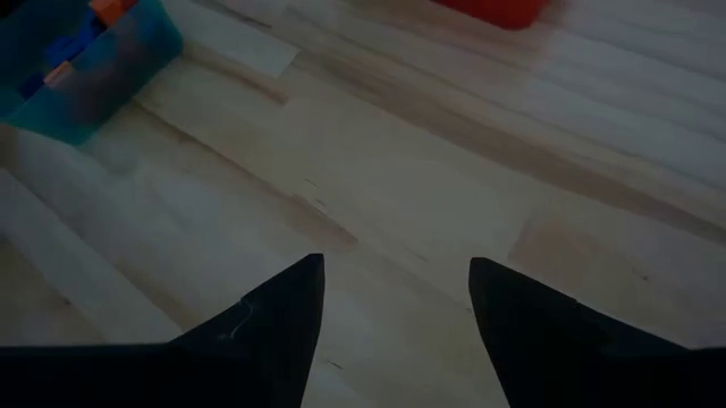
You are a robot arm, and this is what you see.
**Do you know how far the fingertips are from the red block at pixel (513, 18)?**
31.1 cm

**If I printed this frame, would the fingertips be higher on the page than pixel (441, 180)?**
no

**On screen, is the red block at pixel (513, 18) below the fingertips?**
no

